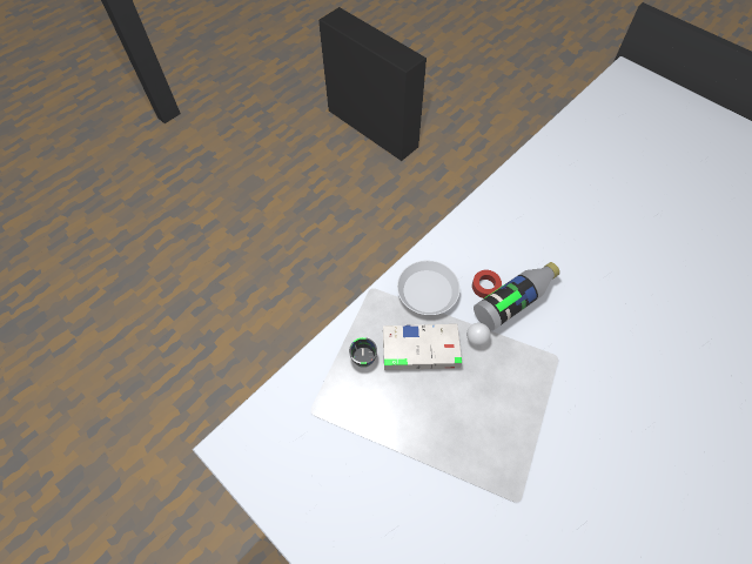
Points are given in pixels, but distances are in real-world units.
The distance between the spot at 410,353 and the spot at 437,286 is 0.161 metres.
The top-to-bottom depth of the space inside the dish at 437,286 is 0.016 metres.
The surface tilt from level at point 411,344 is 0°.
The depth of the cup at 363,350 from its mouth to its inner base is 0.029 metres.
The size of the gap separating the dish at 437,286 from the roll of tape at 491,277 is 0.029 metres.
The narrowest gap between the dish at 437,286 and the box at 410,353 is 0.021 metres.
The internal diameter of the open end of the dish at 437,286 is 0.116 metres.
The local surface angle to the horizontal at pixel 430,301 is 0°.
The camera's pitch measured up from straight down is 30°.
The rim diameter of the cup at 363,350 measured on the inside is 0.045 metres.
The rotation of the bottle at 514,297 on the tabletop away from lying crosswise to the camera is 36°.
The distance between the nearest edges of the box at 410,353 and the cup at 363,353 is 0.012 metres.
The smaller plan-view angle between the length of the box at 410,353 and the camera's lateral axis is 2°.
